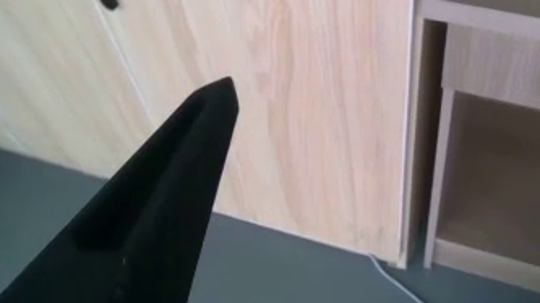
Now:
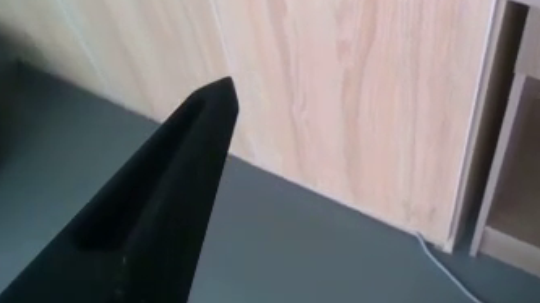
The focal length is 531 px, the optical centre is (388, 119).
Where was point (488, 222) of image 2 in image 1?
[438, 234]
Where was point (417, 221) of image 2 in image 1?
[366, 242]
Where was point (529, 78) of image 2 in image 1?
[458, 93]
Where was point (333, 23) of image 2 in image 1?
[248, 56]
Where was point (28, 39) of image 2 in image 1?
out of view
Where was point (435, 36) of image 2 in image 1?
[356, 61]
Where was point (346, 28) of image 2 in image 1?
[262, 60]
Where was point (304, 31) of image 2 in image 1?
[218, 67]
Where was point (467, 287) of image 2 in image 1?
[425, 301]
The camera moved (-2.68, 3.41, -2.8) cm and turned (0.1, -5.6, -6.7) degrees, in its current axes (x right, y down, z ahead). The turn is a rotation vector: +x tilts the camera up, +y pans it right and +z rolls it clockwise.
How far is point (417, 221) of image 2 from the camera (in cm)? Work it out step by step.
Same point in image 1: (366, 242)
Lens distortion: small
Without the rotation = (366, 242) rotated by (-0.1, 5.6, 6.7) degrees = (404, 243)
Shift in y = 243 - 221 = 22 px
Pixels from centre = 243 - 119 = 124 px
Depth = (focal length × move down - pixels from centre × move ahead) / shift = (531 × 3.41 - 124 × (-2.8)) / 22 = (1810.71 - (-347.2)) / 22 = 2157.91 / 22 = 98.1 cm
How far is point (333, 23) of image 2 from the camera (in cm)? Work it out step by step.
Same point in image 1: (248, 56)
Lens distortion: small
Without the rotation = (248, 56) rotated by (-0.1, 5.6, 6.7) degrees = (310, 46)
Shift in x = 310 - 333 = -23 px
Pixels from centre = 310 - 388 = -78 px
Depth = (focal length × move right - pixels from centre × move ahead) / shift = (531 × (-2.68) - (-78) × (-2.8)) / (-23) = (-1423.08 - 218.4) / (-23) = -1641.48 / (-23) = 71.4 cm
